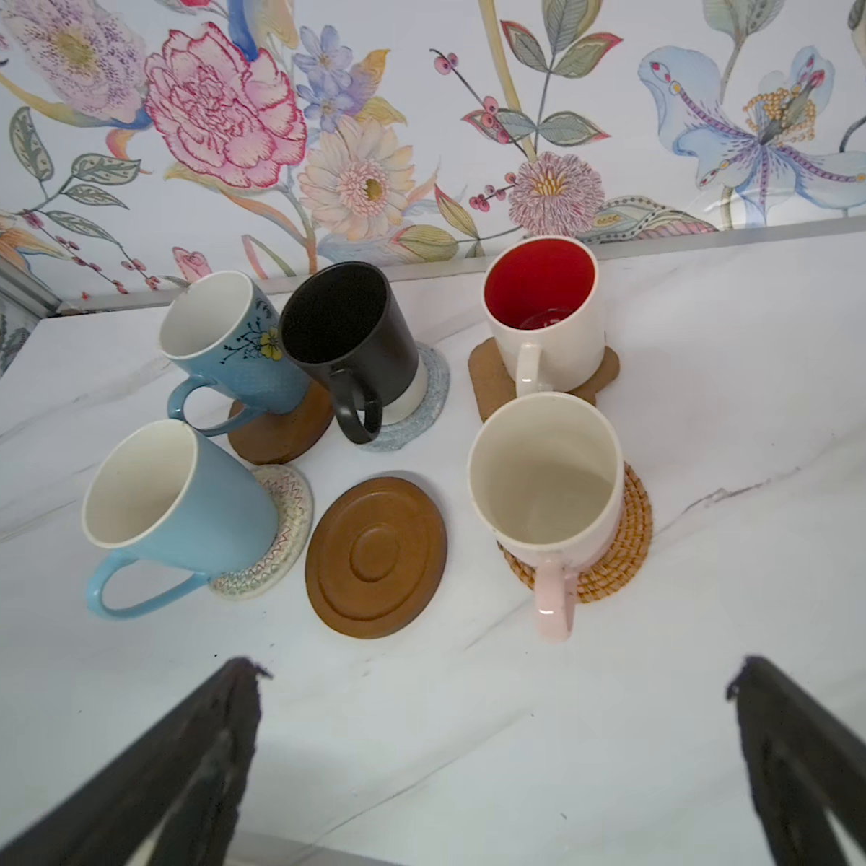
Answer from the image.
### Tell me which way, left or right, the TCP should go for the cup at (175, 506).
Left

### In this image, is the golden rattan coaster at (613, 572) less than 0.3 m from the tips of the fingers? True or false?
True

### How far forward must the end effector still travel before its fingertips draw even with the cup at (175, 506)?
17.7 cm

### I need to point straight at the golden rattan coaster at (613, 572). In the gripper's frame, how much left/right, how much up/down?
Right: 7.5 cm, then down: 13.8 cm

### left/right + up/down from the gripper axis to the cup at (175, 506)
Left: 19.7 cm, then down: 9.1 cm

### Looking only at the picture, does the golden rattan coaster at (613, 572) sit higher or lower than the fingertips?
Higher

